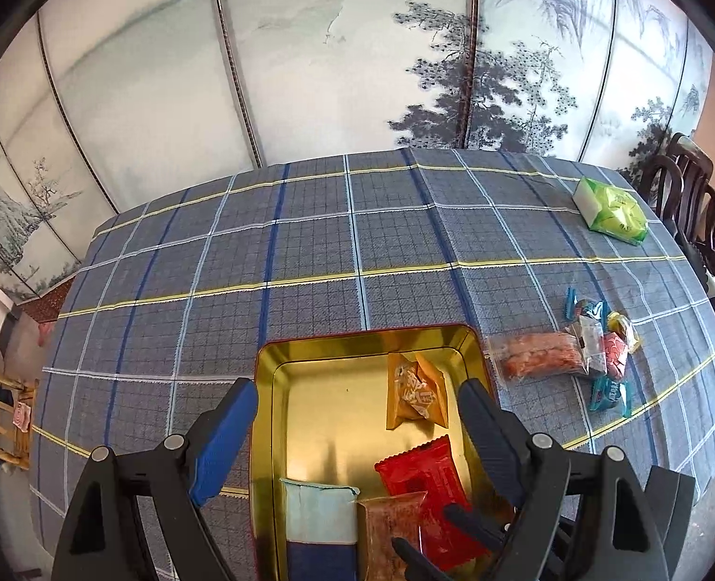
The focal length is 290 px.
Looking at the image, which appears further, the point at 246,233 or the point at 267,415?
the point at 246,233

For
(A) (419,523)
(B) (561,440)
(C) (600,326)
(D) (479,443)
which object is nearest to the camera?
(D) (479,443)

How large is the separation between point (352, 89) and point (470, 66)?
0.266 meters

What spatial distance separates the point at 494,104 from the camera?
52.9 cm

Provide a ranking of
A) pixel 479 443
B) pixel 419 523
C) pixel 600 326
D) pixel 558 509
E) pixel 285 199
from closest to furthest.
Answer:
pixel 558 509 < pixel 479 443 < pixel 419 523 < pixel 600 326 < pixel 285 199

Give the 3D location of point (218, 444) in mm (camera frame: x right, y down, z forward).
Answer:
(-44, 47, 74)

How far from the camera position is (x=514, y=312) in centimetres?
27.8

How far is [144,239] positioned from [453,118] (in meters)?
0.686

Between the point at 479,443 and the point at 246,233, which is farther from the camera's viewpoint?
the point at 246,233

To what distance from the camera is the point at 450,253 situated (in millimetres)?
327

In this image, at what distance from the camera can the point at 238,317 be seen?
0.296 meters

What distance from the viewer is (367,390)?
0.242 metres

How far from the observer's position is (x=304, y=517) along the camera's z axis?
0.544 feet

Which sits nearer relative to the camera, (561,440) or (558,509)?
(558,509)

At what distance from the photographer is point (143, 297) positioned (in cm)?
32.5

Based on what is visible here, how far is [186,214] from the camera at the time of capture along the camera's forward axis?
1.401 ft

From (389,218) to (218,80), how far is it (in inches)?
19.59

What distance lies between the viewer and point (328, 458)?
209 millimetres

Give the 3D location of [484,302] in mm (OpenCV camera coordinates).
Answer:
(136, 12, 288)

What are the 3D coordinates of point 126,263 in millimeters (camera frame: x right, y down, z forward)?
(-386, -50, 372)

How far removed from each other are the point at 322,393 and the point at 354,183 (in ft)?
1.046

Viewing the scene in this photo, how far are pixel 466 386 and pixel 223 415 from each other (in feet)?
0.297

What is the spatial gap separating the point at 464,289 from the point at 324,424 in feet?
0.642
